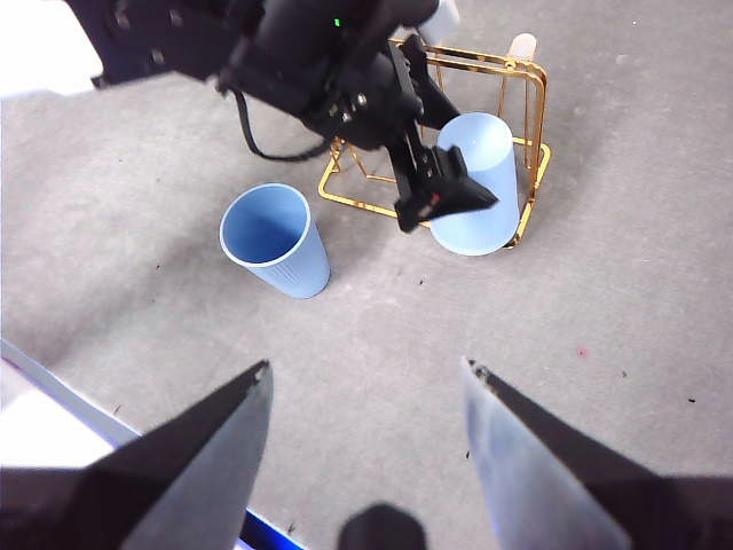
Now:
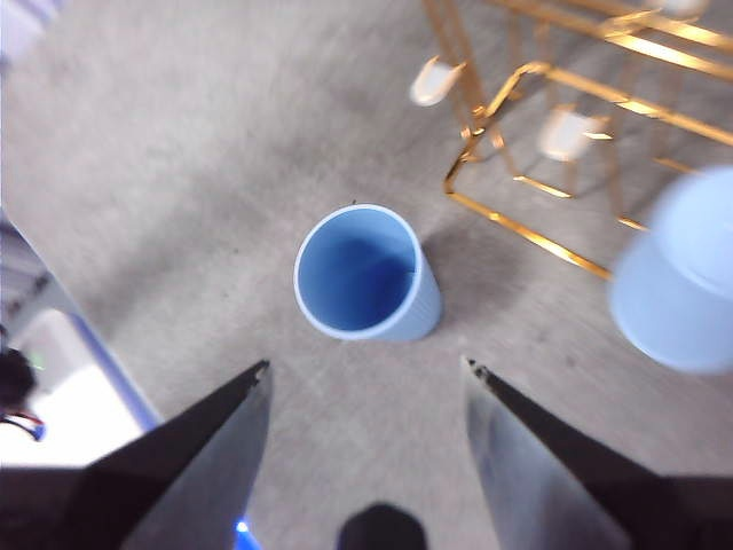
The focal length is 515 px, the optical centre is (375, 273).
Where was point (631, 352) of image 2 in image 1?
[457, 267]
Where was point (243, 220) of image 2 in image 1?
[161, 242]
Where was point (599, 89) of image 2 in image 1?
hidden
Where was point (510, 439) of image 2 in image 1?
on the gripper
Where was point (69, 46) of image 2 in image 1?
out of view
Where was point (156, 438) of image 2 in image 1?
on the gripper
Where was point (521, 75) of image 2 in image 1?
hidden
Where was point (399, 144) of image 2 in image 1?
[280, 170]
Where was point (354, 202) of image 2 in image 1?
hidden
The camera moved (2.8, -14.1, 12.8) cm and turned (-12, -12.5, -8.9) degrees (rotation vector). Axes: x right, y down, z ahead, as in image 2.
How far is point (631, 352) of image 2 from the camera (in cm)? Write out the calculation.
Same point in image 1: (457, 267)
Lens distortion: small
With the camera's turn undone = (457, 267) rotated by (12, 12.5, 8.9) degrees = (590, 177)
Shift in y = 177 − 352 = -175 px
Pixels from centre = 177 − 273 = -96 px
Depth = (focal length × move down − pixels from centre × move ahead) / shift = (515 × (-14.1) − (-96) × 12.8) / (-175) = (-7261.5 − (-1228.8)) / (-175) = -6032.7 / (-175) = 34.5 cm
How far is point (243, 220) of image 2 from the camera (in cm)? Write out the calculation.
Same point in image 1: (161, 242)
Lens distortion: small
With the camera's turn undone = (161, 242) rotated by (12, 12.5, 8.9) degrees = (293, 112)
Shift in y = 112 − 220 = -108 px
Pixels from centre = 112 − 273 = -161 px
Depth = (focal length × move down − pixels from centre × move ahead) / shift = (515 × (-14.1) − (-161) × 12.8) / (-108) = (-7261.5 − (-2060.8)) / (-108) = -5200.7 / (-108) = 48.2 cm
